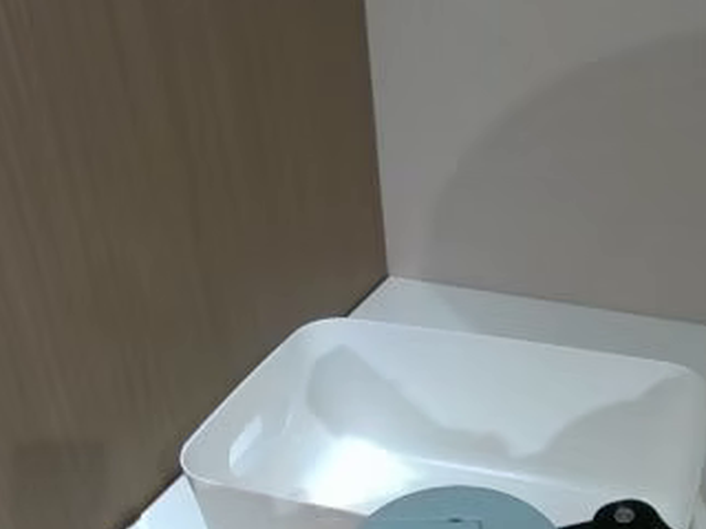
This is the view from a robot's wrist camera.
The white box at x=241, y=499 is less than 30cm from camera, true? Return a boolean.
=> false
